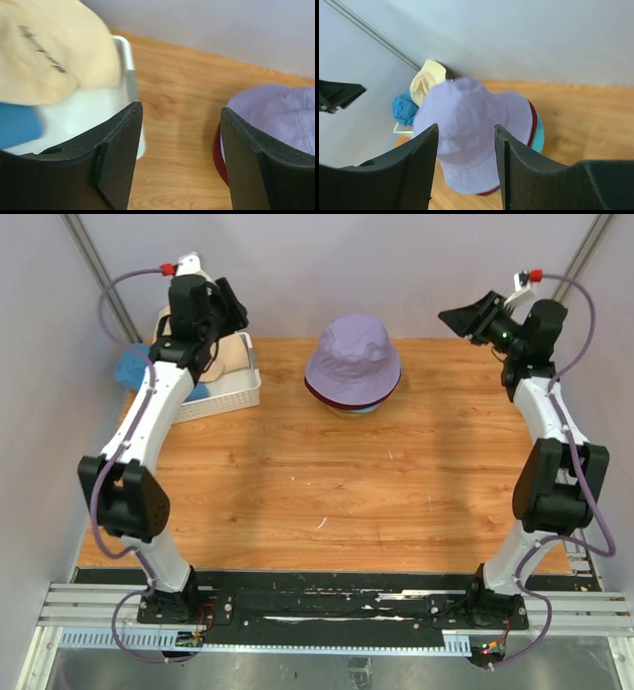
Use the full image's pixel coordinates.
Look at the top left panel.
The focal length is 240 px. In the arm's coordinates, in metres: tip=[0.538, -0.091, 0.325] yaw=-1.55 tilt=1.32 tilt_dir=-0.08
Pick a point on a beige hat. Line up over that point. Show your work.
Beige hat: pixel (18, 41)
Spot straight below the gripper: (119, 159)
Offset right in the image ≈ -0.172 m
Offset up in the image ≈ 0.140 m
Image right, in the arm's axes = (cos(yaw), sin(yaw)) = (cos(-1.55), sin(-1.55)) = (0.021, -1.000)
Image up, in the arm's axes = (-sin(yaw), cos(yaw)) = (1.000, 0.021)
Move = offset right × image right + offset up × image up = -0.172 × (0.021, -1.000) + 0.140 × (1.000, 0.021) = (0.136, 0.175) m
New position = tip + move = (0.538, -0.091) + (0.136, 0.175) = (0.674, 0.084) m
Distance to move = √(0.136² + 0.175²) = 0.222 m
Already lined up (within 0.02 m)? 0.222 ≥ 0.02, so no
